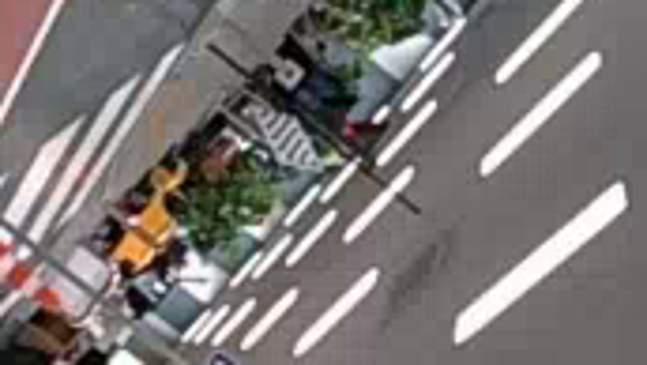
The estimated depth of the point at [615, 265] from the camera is 3.92m.
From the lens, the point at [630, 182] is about 4.46m away.
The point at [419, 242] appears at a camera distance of 7.06m.
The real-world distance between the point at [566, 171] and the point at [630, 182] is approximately 0.95m.
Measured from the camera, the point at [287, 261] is 10.95m away.
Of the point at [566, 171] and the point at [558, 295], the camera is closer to the point at [558, 295].
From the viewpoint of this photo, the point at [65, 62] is 4.24m away.
